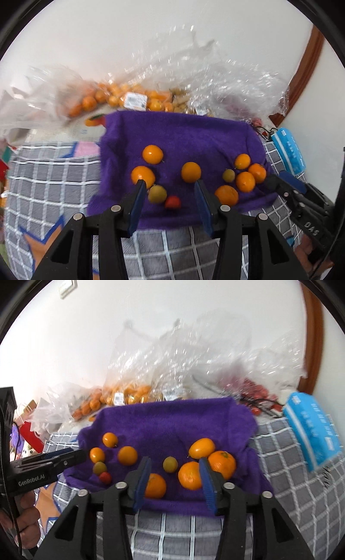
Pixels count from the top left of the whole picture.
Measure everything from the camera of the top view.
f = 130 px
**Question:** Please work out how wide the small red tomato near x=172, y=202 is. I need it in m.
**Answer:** 0.023 meters

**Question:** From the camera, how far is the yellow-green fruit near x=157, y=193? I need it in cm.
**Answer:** 17.8 centimeters

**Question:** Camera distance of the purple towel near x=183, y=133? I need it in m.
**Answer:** 0.285 meters

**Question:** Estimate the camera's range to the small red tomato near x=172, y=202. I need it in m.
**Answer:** 0.177 meters

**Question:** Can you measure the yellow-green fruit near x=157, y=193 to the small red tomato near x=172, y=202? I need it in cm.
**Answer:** 2.4 centimeters

